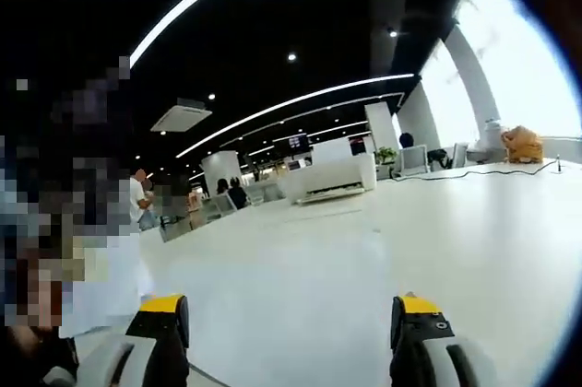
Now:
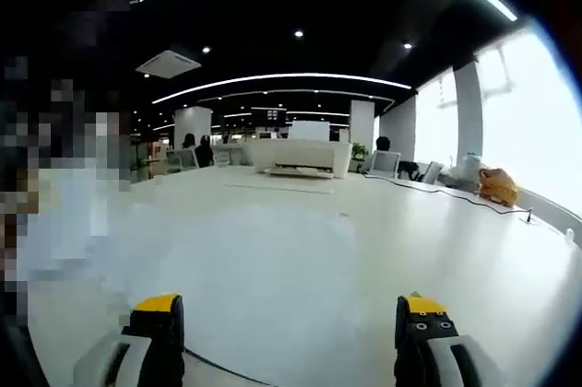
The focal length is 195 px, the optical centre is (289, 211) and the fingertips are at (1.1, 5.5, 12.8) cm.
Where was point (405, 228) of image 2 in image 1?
[440, 224]
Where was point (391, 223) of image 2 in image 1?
[424, 224]
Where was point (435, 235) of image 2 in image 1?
[474, 221]
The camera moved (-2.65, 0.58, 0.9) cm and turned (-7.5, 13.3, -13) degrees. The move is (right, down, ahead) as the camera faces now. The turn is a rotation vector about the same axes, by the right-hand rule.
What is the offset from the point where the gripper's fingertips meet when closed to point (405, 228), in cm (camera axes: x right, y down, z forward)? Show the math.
Same point in image 1: (440, 224)
Lens distortion: too large to triangulate
Depth by eye ≈ 27.2 cm
Right of the camera ≈ 18.7 cm
Down from the camera ≈ 2.8 cm
From the fingertips = (right, down, depth) - fingertips = (18.7, 2.8, 27.2) - (1.1, 5.5, 12.8) = (17.6, -2.7, 14.4) cm
If I closed now, would that point be between the fingertips? no
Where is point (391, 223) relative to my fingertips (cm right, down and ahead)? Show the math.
Same point in image 1: (424, 224)
Lens distortion: too large to triangulate
Depth by eye ≈ 29.5 cm
Right of the camera ≈ 17.2 cm
Down from the camera ≈ 2.0 cm
From the fingertips = (right, down, depth) - fingertips = (17.2, 2.0, 29.5) - (1.1, 5.5, 12.8) = (16.1, -3.5, 16.7) cm
If I closed now, would that point be between the fingertips? no
